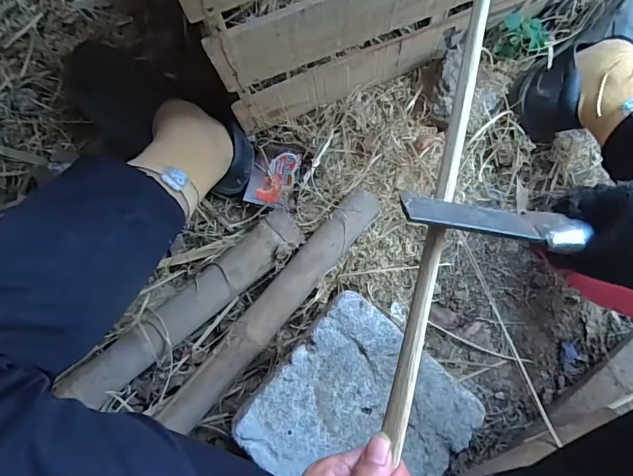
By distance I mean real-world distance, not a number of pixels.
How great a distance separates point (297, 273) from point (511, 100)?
0.345 m

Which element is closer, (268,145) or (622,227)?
(622,227)

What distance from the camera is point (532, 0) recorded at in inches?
20.20

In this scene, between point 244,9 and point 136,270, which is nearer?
point 136,270

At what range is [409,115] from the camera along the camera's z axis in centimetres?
54.7

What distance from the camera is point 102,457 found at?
9.86 inches

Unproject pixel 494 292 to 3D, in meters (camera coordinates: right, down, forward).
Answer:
(0.231, 0.071, 0.540)

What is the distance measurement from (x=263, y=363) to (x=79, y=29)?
0.552m

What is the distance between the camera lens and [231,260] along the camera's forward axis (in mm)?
513

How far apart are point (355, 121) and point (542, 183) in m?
0.259

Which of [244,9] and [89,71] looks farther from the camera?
[244,9]

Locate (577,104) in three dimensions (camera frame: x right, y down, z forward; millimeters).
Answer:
(304, -155, 485)

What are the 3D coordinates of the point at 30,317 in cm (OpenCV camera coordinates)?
(-19.3, 5.4, 28.1)

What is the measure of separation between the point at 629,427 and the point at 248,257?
398mm

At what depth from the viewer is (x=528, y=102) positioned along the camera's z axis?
1.707ft

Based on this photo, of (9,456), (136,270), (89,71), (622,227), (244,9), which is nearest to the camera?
(9,456)

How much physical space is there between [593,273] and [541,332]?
0.955 ft

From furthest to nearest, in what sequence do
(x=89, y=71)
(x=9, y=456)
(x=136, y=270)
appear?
(x=89, y=71) → (x=136, y=270) → (x=9, y=456)

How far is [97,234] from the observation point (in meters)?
0.333

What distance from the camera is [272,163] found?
0.564 meters

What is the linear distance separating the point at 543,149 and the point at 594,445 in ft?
1.201

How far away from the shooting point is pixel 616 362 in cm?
49.9

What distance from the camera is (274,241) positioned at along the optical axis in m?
0.516
